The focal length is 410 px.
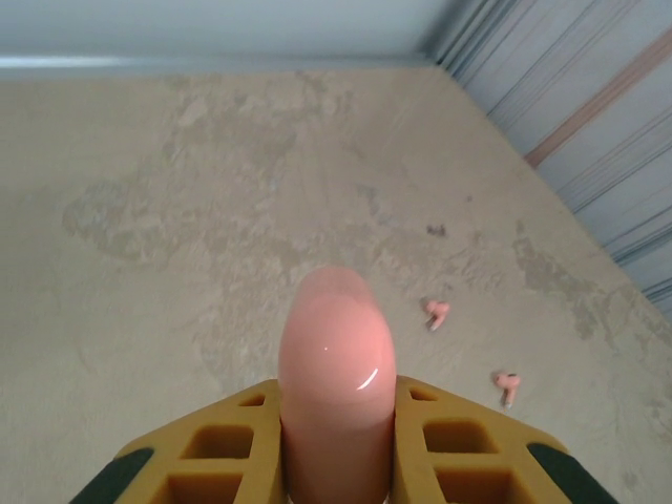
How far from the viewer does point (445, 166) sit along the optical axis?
1.828 ft

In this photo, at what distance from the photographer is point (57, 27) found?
0.41 meters

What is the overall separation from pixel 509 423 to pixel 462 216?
1.539ft

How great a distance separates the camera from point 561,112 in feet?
2.25

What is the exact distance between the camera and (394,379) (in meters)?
0.07

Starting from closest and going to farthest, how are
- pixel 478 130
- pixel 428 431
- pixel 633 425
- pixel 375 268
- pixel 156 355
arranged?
1. pixel 428 431
2. pixel 156 355
3. pixel 375 268
4. pixel 633 425
5. pixel 478 130

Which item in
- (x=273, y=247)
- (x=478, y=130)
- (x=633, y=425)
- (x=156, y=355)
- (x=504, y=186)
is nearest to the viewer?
(x=156, y=355)

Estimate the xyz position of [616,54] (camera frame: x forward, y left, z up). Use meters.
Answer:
(0.611, -0.430, 0.294)

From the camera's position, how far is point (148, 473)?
5.7 cm

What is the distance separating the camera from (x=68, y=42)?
433 mm

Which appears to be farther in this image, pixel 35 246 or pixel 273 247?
pixel 273 247

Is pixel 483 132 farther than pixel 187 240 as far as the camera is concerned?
Yes

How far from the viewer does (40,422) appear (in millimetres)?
222

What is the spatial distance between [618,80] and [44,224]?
0.76 m

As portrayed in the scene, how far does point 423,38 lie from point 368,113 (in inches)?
14.90

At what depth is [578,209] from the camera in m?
0.71

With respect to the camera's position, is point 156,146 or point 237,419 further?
point 156,146

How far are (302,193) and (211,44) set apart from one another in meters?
0.28

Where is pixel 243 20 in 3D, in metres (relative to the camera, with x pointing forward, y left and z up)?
(0.535, 0.117, 0.301)

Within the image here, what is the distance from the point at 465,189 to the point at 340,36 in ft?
1.11

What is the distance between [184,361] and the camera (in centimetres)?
27.3

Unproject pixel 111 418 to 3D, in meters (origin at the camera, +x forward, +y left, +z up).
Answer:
(0.237, 0.129, -0.099)
